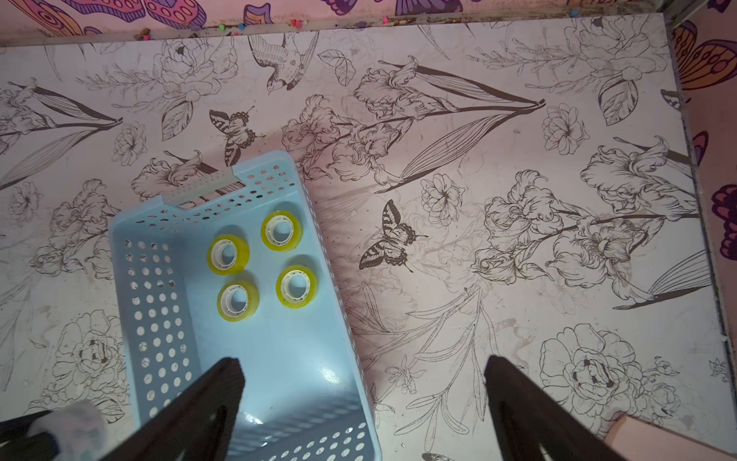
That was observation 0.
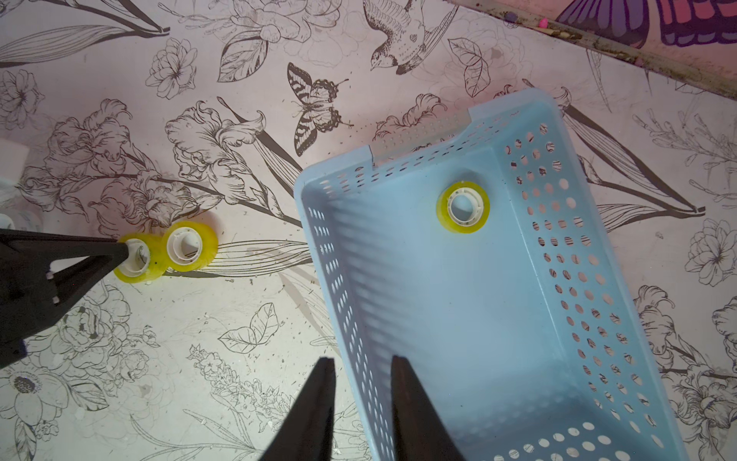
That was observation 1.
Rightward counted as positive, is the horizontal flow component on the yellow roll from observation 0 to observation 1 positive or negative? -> positive
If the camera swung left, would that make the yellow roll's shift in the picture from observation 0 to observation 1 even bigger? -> yes
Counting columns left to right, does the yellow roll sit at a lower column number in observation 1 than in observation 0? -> no
